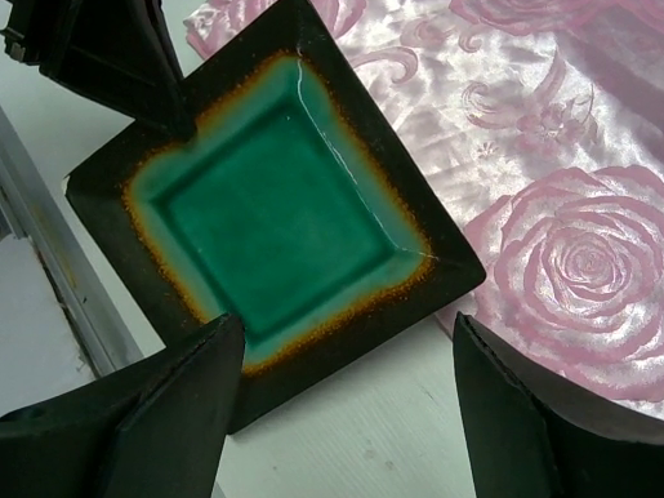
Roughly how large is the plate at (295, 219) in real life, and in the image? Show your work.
Physical span ≈ 19.7 cm
Edge pixels: (186, 96), (356, 356)
Span in pixels = √((356 − 186)² + (356 − 96)²) = 311 px
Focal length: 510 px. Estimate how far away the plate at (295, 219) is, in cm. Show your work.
Distance from the camera = focal length × physical span ÷ span in pixels = 510 × 19.7 ÷ 311 = 32.3 cm
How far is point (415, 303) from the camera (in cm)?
31.1
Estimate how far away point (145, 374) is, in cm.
9.6
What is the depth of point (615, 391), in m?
0.30
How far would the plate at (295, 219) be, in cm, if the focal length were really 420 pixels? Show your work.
Distance from the camera = focal length × physical span ÷ span in pixels = 420 × 19.7 ÷ 311 = 26.6 cm
